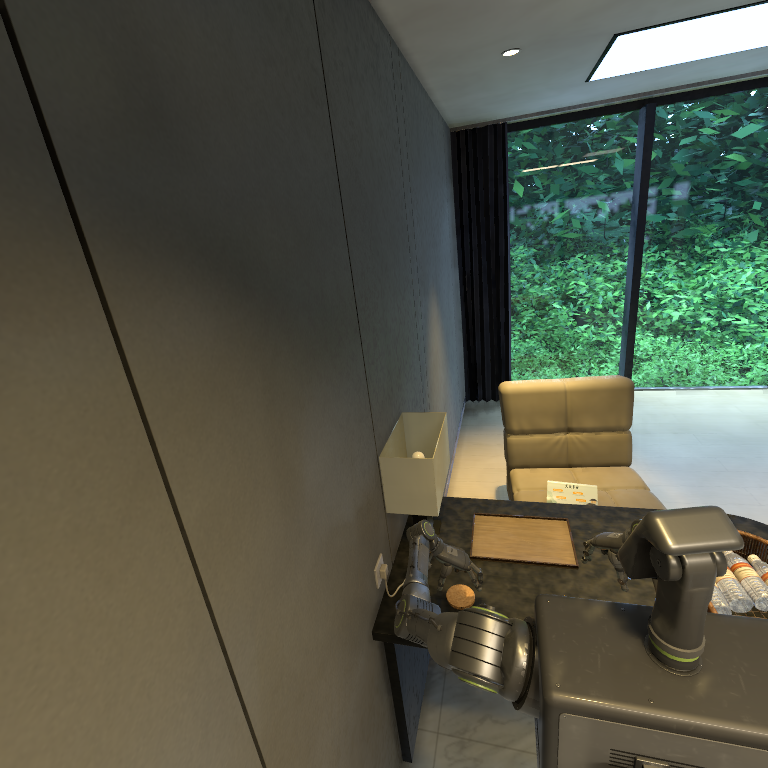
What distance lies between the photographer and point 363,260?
1.41 metres

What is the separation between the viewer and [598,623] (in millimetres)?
655

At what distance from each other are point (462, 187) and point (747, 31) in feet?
6.78

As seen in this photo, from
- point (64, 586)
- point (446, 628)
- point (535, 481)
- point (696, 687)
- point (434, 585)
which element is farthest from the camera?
point (535, 481)

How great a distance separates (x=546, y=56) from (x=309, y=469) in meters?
2.61

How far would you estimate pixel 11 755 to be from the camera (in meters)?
0.40

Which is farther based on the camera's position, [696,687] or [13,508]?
[696,687]

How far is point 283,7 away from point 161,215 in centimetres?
68.6

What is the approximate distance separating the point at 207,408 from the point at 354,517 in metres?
0.75

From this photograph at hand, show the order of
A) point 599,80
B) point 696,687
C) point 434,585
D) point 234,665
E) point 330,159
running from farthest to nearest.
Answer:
point 599,80
point 434,585
point 330,159
point 234,665
point 696,687

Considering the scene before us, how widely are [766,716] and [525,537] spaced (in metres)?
1.25

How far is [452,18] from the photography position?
1738mm

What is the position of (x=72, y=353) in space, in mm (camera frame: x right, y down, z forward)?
(-339, -33, 460)

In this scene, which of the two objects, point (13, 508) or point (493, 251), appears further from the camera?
point (493, 251)

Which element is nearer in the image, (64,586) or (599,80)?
(64,586)

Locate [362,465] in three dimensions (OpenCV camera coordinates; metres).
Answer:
(-0.070, 0.264, 1.368)

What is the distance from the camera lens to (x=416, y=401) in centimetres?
220.1

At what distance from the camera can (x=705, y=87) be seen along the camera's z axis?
11.400 feet

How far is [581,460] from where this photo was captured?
2.65 metres

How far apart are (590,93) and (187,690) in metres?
4.15

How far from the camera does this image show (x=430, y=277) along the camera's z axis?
2.68 meters

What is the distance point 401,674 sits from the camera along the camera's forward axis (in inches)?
63.15

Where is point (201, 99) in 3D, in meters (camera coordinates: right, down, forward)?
(-0.287, -0.448, 0.664)
